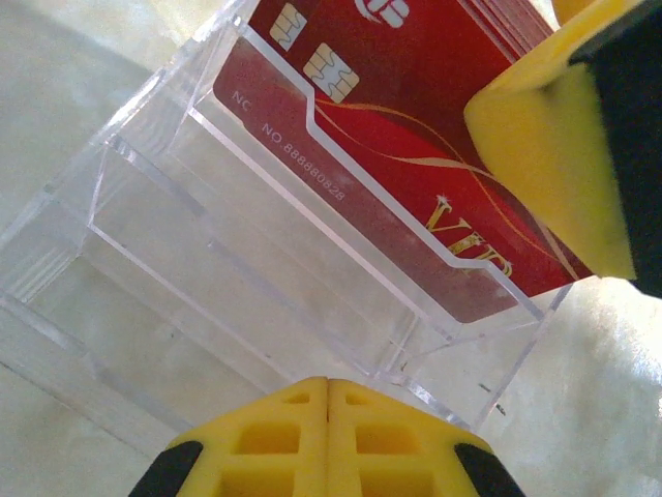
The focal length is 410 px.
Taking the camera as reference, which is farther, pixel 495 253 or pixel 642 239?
pixel 495 253

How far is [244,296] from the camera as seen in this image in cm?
13.0

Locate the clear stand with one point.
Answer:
(238, 238)

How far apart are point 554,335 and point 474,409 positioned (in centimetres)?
5.5

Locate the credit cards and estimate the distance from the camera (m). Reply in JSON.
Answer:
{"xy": [414, 135], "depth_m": 0.089}

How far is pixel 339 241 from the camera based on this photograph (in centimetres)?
14.6

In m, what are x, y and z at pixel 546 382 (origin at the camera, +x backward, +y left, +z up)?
(-0.176, -0.097, -0.057)

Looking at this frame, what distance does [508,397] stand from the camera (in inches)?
6.54

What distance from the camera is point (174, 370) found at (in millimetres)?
119

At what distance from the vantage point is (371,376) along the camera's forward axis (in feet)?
0.471

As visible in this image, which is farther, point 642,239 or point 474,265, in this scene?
point 474,265

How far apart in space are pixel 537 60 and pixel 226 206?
3.82 inches

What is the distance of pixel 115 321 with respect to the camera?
0.115 metres

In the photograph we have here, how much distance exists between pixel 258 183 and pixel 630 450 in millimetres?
211

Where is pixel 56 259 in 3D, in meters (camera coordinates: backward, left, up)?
(-0.111, 0.074, -0.002)

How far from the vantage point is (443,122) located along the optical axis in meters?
0.085

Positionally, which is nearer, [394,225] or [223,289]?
[394,225]

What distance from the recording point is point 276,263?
13.6cm

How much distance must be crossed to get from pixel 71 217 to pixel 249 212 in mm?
51
